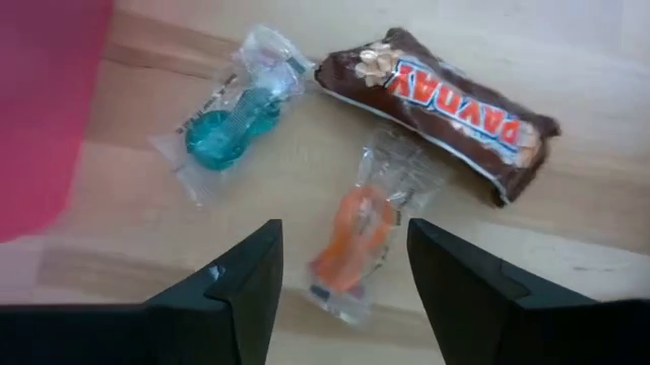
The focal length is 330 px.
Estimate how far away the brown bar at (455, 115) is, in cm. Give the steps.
Real span ≈ 8.9 cm
Endpoints: (353, 48), (537, 169)
Apparent span = √((537 - 353)² + (169 - 48)²) = 220 px
Distance = focal length × real span / apparent span = 330 × 8.9 / 220 = 13.3 cm
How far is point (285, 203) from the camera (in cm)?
14.6
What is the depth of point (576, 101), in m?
0.152
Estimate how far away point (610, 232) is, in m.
0.149
